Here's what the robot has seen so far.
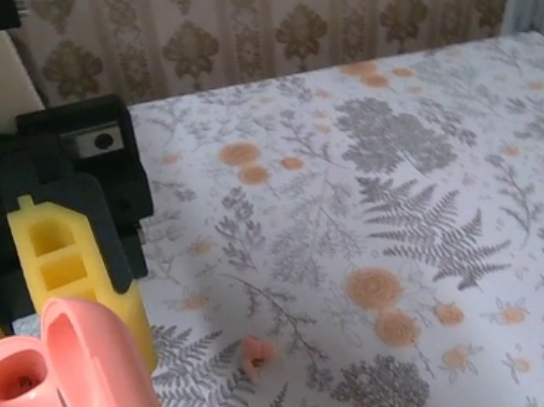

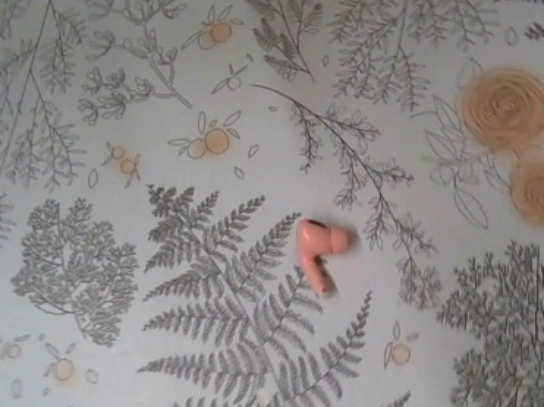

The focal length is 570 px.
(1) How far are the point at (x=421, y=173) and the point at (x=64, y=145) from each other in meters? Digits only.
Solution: 0.169
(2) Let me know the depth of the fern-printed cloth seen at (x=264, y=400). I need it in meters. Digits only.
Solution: 0.227
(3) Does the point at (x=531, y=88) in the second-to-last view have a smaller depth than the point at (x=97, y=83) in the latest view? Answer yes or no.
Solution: No.
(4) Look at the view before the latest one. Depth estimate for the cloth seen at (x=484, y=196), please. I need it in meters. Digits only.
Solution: 0.486
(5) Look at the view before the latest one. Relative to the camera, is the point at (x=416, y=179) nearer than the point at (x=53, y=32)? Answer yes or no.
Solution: Yes.
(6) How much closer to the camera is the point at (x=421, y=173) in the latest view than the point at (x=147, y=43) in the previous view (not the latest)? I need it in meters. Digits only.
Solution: 0.460
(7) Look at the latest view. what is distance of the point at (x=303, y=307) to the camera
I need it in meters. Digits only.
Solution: 0.237
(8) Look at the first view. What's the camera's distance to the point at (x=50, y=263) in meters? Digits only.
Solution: 0.152
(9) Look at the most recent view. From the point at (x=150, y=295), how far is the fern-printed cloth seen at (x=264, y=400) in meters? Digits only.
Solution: 0.068
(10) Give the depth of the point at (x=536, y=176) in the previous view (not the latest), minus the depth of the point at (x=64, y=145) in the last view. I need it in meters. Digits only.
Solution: 0.220
